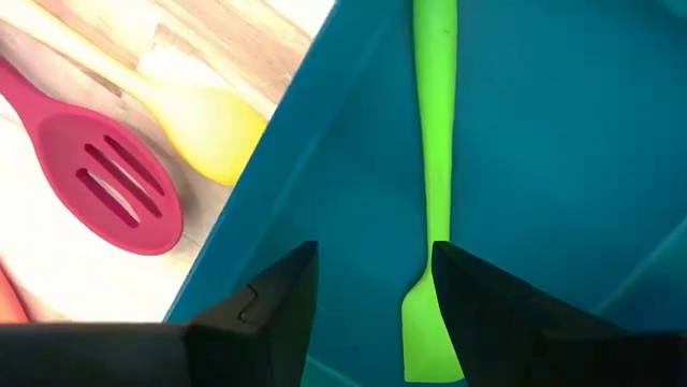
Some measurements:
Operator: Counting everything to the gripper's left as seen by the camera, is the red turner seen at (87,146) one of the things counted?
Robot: Yes
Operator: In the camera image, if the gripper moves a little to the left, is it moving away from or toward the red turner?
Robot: Toward
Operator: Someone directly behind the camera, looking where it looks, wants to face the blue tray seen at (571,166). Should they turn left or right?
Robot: Right
